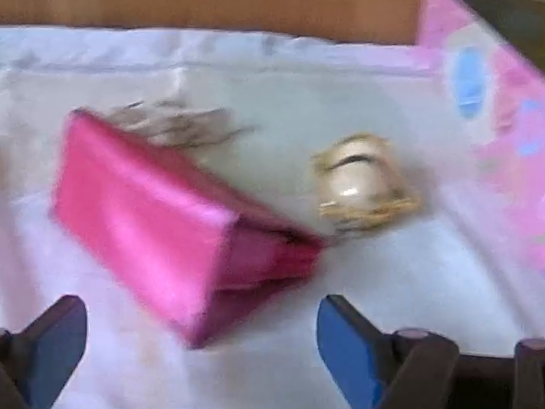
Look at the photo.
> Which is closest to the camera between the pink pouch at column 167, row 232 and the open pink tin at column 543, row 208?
Of the pink pouch at column 167, row 232 and the open pink tin at column 543, row 208, the camera is closer to the pink pouch.
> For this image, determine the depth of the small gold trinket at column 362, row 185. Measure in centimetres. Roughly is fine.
From where the picture was taken, the small gold trinket at column 362, row 185 is about 25cm away.
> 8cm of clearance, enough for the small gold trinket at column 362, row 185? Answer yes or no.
yes
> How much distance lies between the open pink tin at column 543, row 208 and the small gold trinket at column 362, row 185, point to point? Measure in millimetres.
The open pink tin at column 543, row 208 and the small gold trinket at column 362, row 185 sit about 90mm from each other.
